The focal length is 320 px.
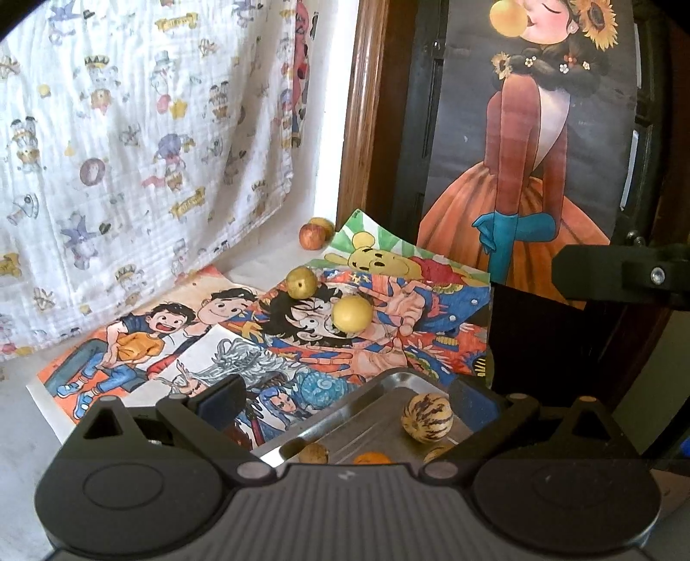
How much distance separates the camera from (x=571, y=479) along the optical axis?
45mm

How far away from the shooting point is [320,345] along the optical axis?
0.442 m

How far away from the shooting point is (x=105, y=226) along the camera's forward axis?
316 millimetres

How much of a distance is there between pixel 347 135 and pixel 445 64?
15.58 inches

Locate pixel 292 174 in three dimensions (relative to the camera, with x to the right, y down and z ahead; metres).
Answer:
(-0.120, -0.269, 0.642)

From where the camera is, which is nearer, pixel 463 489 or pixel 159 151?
pixel 463 489

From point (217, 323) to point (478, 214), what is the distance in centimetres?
76.6

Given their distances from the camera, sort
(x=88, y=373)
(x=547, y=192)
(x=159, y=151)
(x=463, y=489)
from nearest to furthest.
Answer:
(x=463, y=489), (x=88, y=373), (x=159, y=151), (x=547, y=192)

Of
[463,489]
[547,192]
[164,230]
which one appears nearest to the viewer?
[463,489]

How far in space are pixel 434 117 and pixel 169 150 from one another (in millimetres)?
735

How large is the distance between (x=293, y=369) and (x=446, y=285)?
1.021ft

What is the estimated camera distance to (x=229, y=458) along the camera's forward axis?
63mm

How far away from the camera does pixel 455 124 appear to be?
781 mm

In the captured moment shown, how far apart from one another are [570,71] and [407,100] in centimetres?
51.3

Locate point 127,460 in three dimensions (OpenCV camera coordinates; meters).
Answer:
(-0.050, 0.036, 0.052)

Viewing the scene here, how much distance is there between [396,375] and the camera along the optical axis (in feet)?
1.232

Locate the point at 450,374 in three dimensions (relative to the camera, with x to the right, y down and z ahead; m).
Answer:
(0.136, 0.099, 0.403)

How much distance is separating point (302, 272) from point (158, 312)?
0.815ft

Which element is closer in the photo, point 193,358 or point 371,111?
point 193,358

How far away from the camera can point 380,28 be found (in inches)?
21.86

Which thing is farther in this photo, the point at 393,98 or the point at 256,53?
the point at 393,98

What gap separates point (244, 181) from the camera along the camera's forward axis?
54.3 cm

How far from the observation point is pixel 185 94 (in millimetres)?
342
